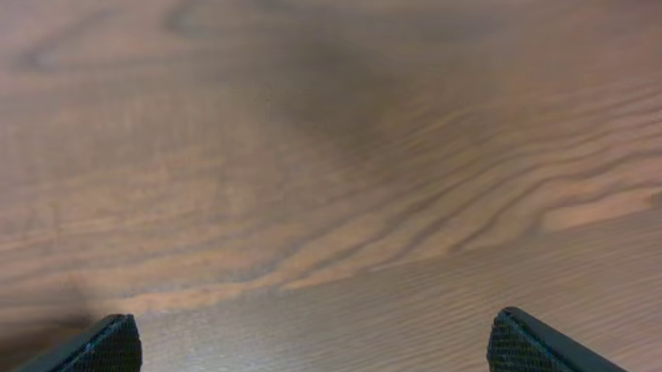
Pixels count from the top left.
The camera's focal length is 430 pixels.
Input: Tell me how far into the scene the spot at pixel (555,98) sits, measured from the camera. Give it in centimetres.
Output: 39.9 cm.
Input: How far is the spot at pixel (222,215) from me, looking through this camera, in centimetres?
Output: 35.1 cm.
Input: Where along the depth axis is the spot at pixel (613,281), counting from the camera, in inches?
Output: 14.2 in.
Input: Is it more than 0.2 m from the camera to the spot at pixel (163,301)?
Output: Yes.
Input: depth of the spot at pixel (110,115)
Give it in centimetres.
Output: 36.6 cm.
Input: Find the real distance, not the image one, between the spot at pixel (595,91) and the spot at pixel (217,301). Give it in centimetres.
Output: 38.3 cm.
